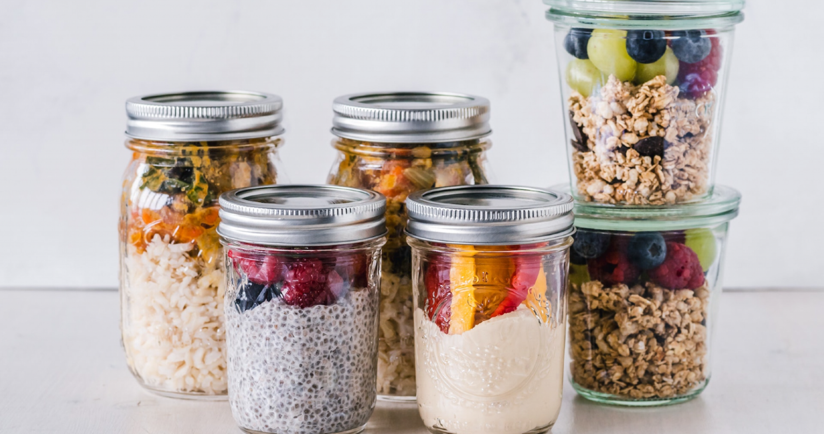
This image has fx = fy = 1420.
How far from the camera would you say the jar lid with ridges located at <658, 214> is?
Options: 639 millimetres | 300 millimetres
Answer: 639 millimetres
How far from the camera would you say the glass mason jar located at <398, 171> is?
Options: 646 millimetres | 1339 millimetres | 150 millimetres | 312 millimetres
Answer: 646 millimetres
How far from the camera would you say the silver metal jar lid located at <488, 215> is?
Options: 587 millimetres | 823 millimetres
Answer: 587 millimetres
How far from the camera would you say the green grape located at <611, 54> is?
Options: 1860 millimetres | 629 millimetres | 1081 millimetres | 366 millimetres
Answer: 629 millimetres
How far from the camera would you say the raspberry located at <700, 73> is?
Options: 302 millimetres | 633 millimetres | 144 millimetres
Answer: 633 millimetres
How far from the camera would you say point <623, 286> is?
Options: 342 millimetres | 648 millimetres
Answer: 648 millimetres
